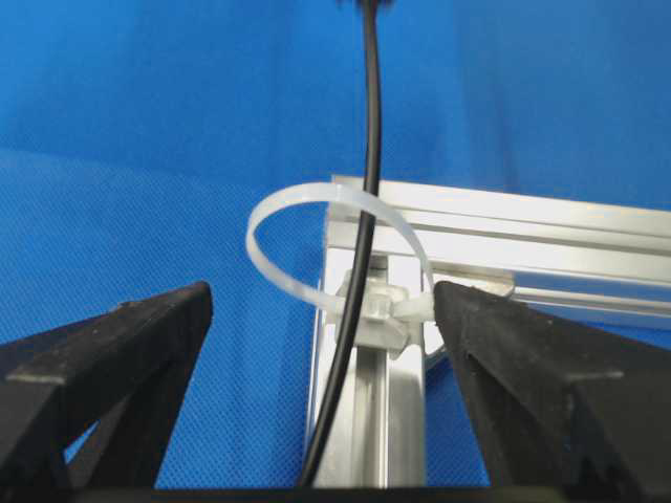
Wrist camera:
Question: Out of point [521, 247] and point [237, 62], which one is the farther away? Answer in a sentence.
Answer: Point [237, 62] is further away.

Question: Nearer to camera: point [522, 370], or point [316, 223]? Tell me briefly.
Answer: Going with point [522, 370].

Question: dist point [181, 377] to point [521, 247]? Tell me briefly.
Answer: ~0.116 m

